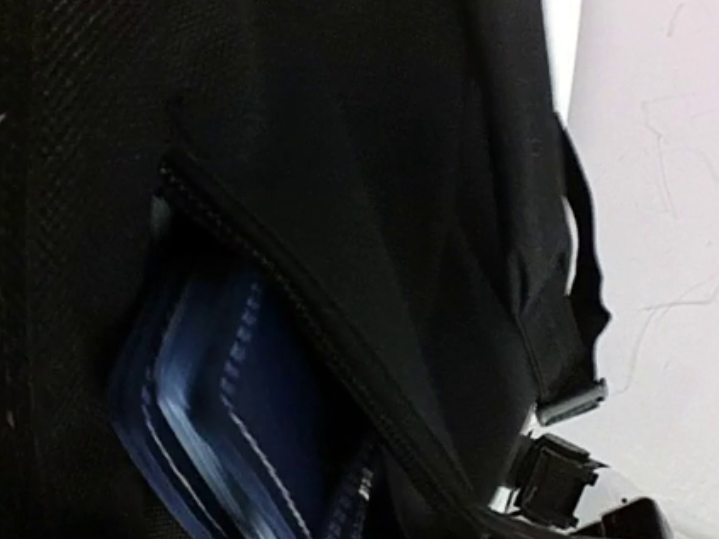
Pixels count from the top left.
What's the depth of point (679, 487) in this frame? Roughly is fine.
65cm
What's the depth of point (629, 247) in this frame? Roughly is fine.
65cm
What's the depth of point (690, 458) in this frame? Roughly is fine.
64cm
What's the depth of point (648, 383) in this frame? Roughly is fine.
66cm
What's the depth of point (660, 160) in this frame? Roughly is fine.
61cm
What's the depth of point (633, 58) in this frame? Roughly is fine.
60cm
